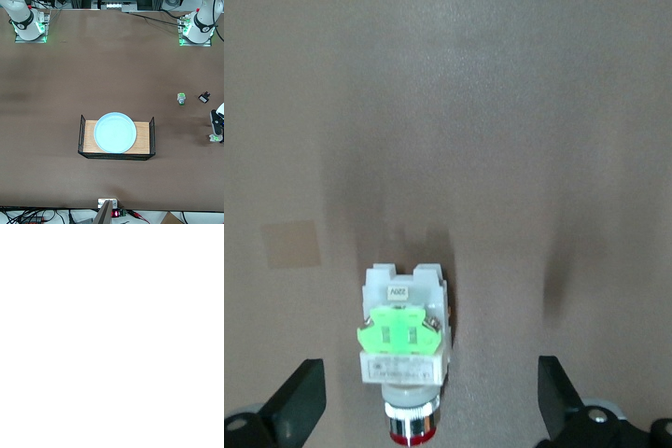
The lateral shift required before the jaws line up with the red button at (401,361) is 1.3cm to the left.
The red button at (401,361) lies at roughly 15.3cm from the camera.
